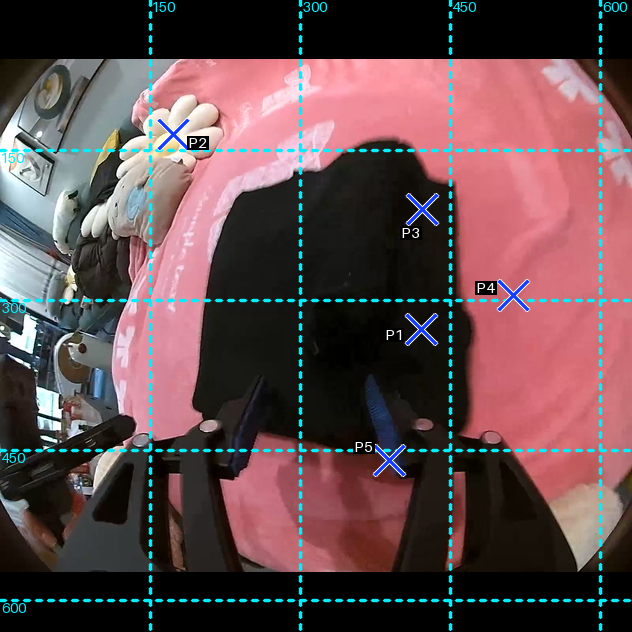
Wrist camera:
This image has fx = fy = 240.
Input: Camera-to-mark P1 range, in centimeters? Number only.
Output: 15.0
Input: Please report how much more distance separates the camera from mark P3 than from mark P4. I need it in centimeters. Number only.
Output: 4.2
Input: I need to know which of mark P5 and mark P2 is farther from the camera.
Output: mark P2
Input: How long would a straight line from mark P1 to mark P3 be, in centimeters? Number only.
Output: 10.1
